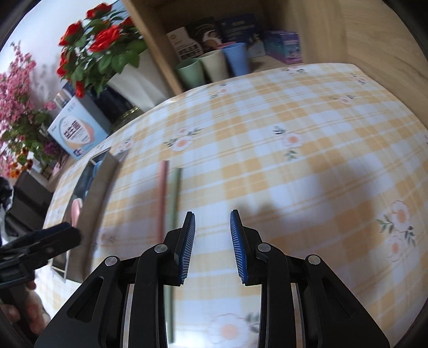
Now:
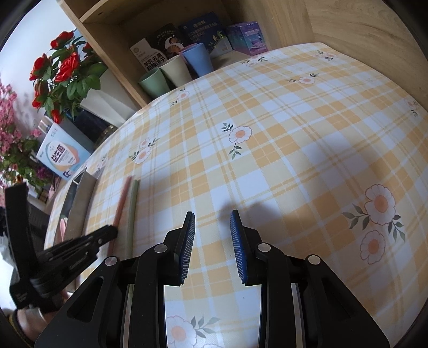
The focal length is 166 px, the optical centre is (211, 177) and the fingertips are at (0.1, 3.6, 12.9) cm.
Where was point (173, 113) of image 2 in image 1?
[214, 106]
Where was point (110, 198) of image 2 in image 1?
[141, 183]
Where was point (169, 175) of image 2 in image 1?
[220, 168]
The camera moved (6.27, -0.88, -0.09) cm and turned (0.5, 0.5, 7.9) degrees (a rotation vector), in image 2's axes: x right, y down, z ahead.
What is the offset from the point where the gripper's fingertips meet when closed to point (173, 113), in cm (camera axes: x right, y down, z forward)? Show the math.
In image 1: (214, 106)
Lens distortion: too large to triangulate
Depth by eye ≈ 31.5 cm
Right of the camera ≈ -7.7 cm
Down from the camera ≈ -13.1 cm
From the fingertips = (right, down, depth) - fingertips = (-7.7, -13.1, 31.5) - (0.1, 3.6, 12.9) = (-7.8, -16.7, 18.6) cm
Is that point where the fingertips would close? no
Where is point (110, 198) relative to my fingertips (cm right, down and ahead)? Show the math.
In image 1: (141, 183)
Lens distortion: too large to triangulate
Depth by eye ≈ 25.3 cm
Right of the camera ≈ -17.7 cm
Down from the camera ≈ 3.6 cm
From the fingertips = (right, down, depth) - fingertips = (-17.7, 3.6, 25.3) - (0.1, 3.6, 12.9) = (-17.8, 0.0, 12.4) cm
Is that point where the fingertips would close? no
